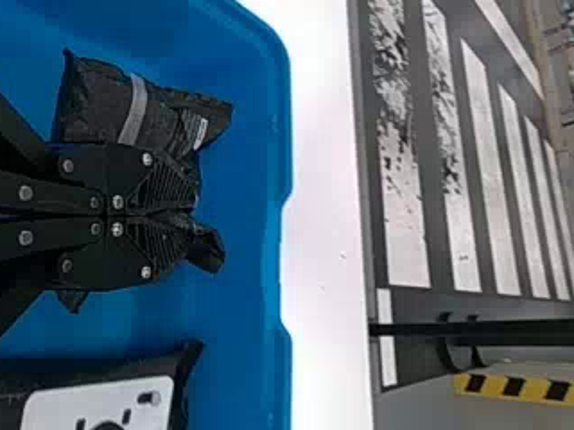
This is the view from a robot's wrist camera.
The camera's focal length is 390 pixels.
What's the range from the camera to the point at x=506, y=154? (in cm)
372.9cm, roughly.
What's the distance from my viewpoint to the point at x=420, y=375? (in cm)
184.2cm from the camera.
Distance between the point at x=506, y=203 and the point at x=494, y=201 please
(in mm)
That's roughly 346mm.
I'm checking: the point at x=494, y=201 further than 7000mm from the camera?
Nope
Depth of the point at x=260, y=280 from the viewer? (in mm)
233mm.
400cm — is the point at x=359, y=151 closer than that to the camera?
Yep
